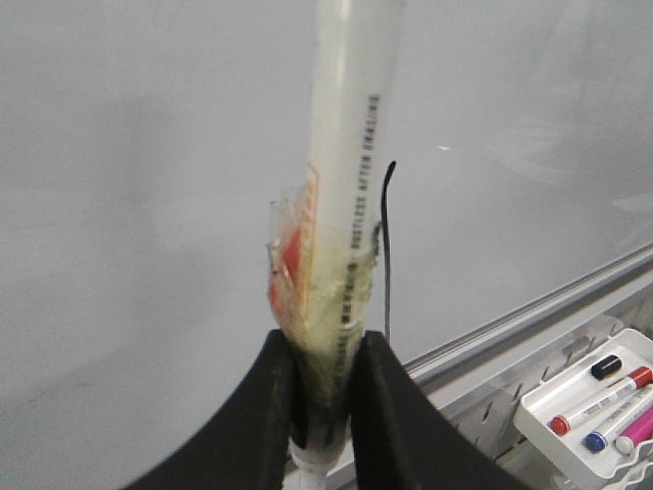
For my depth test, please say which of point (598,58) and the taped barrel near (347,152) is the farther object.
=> Point (598,58).
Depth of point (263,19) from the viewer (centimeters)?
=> 13.9cm.
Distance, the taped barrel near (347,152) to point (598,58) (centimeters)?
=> 24.8cm.
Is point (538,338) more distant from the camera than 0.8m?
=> No.
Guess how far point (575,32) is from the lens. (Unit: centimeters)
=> 23.9cm.
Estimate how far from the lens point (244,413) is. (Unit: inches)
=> 3.1in.
